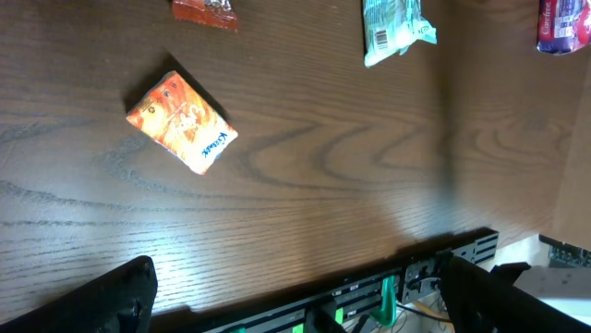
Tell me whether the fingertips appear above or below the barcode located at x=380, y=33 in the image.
Below
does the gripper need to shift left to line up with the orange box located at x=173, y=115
Yes
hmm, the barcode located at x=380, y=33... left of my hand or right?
Right
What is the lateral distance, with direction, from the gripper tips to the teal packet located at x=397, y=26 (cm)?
11.6 centimetres right
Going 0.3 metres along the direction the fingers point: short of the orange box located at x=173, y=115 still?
No
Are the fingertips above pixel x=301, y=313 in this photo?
Yes
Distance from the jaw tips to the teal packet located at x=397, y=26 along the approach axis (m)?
Around 0.314 metres
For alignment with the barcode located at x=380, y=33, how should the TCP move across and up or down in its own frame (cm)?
9.8 centimetres right; 5.8 centimetres up
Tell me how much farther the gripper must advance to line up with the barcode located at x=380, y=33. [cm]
Around 31.5 centimetres
